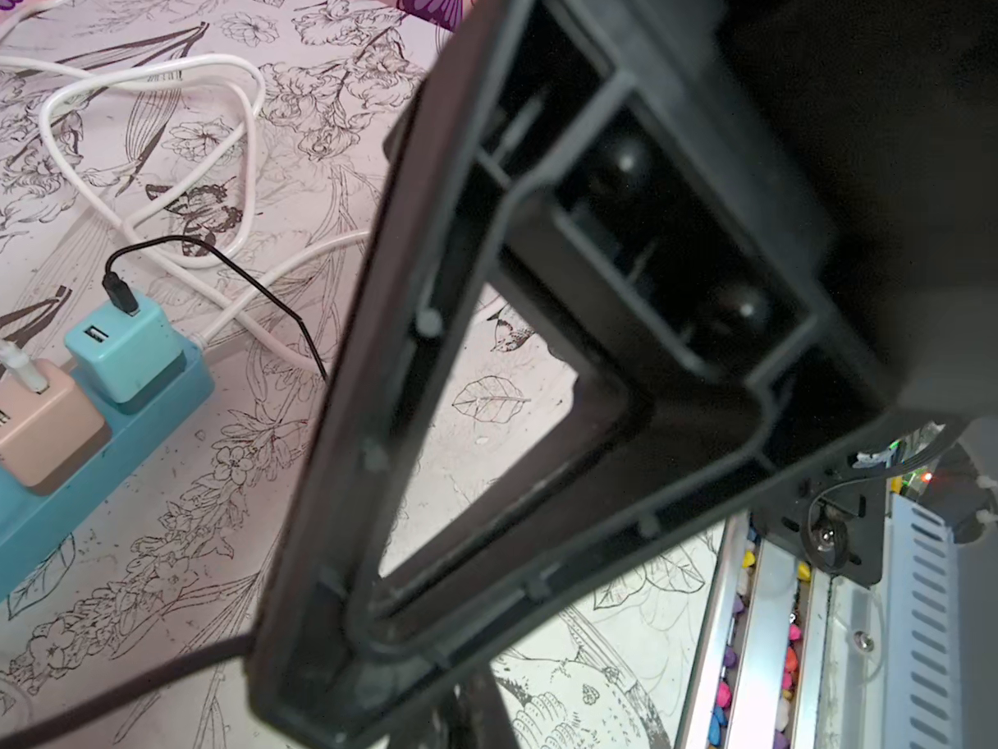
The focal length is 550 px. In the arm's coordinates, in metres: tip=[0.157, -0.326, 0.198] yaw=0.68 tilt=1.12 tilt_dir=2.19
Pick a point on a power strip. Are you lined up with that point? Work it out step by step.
Power strip: at (37, 540)
Spot straight below the gripper: (457, 686)
Offset right in the image ≈ -0.180 m
Offset up in the image ≈ 0.084 m
Image right, in the arm's axes = (cos(yaw), sin(yaw)) = (cos(0.68), sin(0.68)) = (0.778, 0.629)
Image up, in the arm's axes = (-sin(yaw), cos(yaw)) = (-0.629, 0.778)
Move = offset right × image right + offset up × image up = -0.180 × (0.778, 0.629) + 0.084 × (-0.629, 0.778) = (-0.193, -0.048) m
New position = tip + move = (0.157, -0.326) + (-0.193, -0.048) = (-0.036, -0.374) m
Distance to move = √((-0.193)² + (-0.048)²) = 0.199 m
Lined up (within 0.02 m)? 0.199 ≥ 0.02, so no
